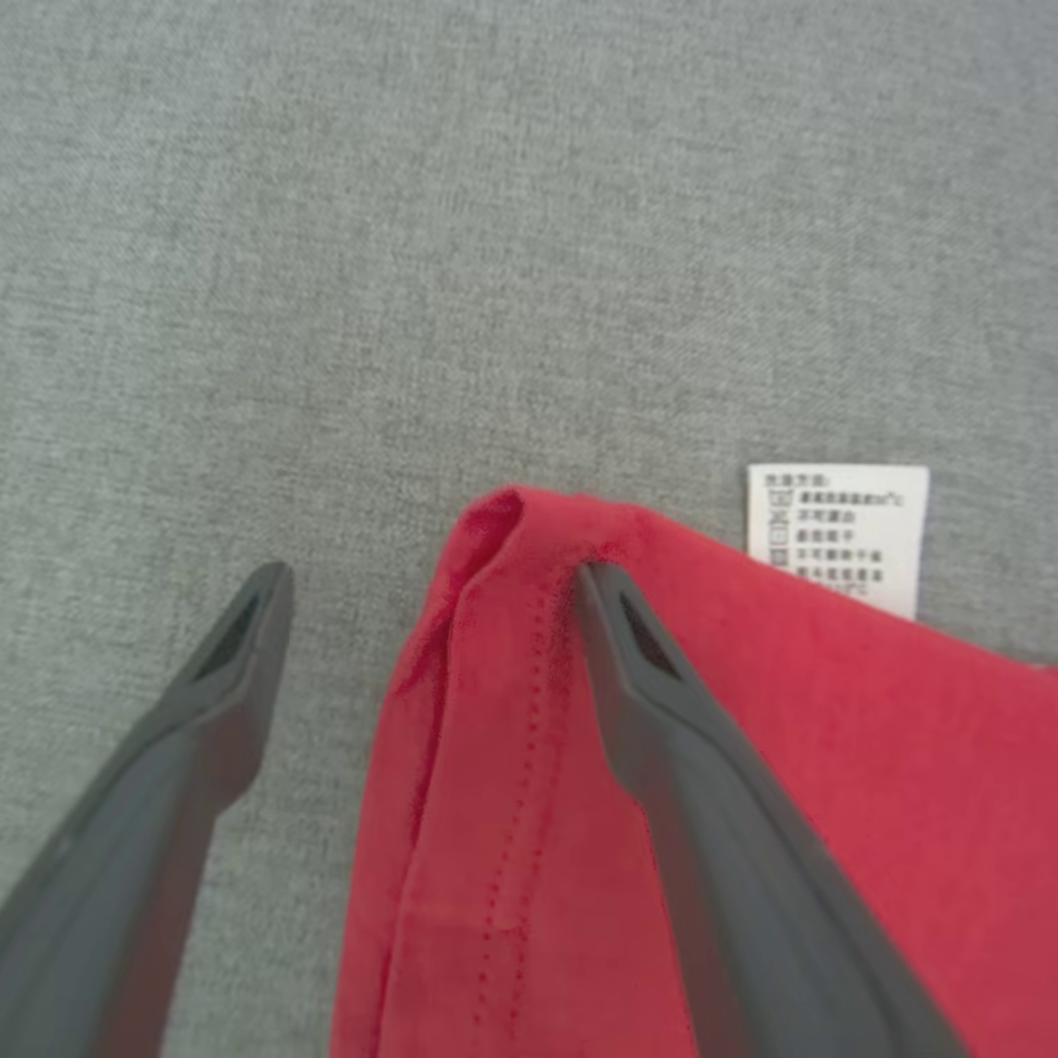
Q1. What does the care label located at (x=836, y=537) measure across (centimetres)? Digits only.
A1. 1.8

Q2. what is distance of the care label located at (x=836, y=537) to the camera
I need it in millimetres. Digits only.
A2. 102

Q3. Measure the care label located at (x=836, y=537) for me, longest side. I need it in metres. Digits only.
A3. 0.026

